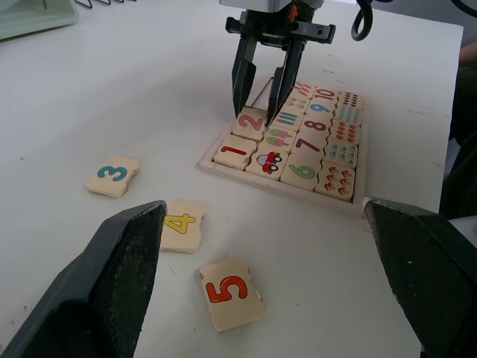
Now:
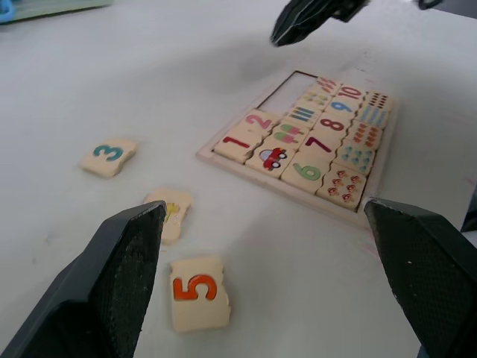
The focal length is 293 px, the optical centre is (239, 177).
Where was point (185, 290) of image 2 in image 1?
[218, 292]
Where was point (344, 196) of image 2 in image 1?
[339, 190]
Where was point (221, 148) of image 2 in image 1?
[220, 158]
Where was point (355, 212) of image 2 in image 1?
[351, 202]
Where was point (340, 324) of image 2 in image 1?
[357, 303]
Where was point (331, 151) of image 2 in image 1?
[319, 150]
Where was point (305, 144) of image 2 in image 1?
[296, 146]
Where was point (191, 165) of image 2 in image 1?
[195, 176]
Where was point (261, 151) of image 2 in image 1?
[257, 157]
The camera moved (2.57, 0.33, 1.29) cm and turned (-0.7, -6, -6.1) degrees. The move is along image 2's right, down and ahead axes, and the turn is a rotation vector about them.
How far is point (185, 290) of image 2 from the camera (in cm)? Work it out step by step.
Match in image 1: (218, 292)
Lens distortion: small
Corrected for the turn = (218, 292) rotated by (0.7, 6, 6.1) degrees = (237, 286)
Shift in x = 237 − 185 = 52 px
Pixels from centre = 237 − 239 = -2 px
Depth = (focal length × move right − pixels from centre × move ahead) ÷ shift = (293 × 2.57 − (-2) × 1.29) ÷ 52 = (753.01 − (-2.58)) ÷ 52 = 755.59 ÷ 52 = 14.5 cm
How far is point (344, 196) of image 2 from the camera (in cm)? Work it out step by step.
Match in image 1: (339, 190)
Lens distortion: small
Corrected for the turn = (339, 190) rotated by (0.7, 6, 6.1) degrees = (373, 200)
Shift in x = 373 − 344 = 29 px
Pixels from centre = 373 − 239 = 134 px
Depth = (focal length × move right − pixels from centre × move ahead) ÷ shift = (293 × 2.57 − 134 × 1.29) ÷ 29 = (753.01 − 172.86) ÷ 29 = 580.15 ÷ 29 = 20.0 cm
